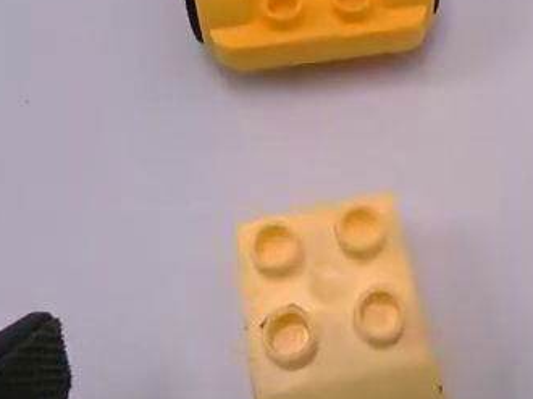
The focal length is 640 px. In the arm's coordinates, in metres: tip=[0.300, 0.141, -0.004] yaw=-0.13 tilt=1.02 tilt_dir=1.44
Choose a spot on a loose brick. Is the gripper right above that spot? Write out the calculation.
Loose brick: pixel (336, 341)
Where the gripper would land: (347, 367)
Offset right in the image ≈ -0.003 m
Offset up in the image ≈ 0.005 m
Image right, in the arm's axes = (cos(yaw), sin(yaw)) = (cos(-0.13), sin(-0.13)) = (0.992, -0.130)
Image up, in the arm's axes = (-sin(yaw), cos(yaw)) = (0.130, 0.992)
Move = offset right × image right + offset up × image up = -0.003 × (0.992, -0.130) + 0.005 × (0.130, 0.992) = (-0.002, 0.005) m
New position = tip + move = (0.300, 0.141) + (-0.002, 0.005) = (0.298, 0.146) m
Length of the move = √((-0.002)² + 0.005²) = 0.005 m
Lined up (within 0.02 m)? 0.005 < 0.02, so yes
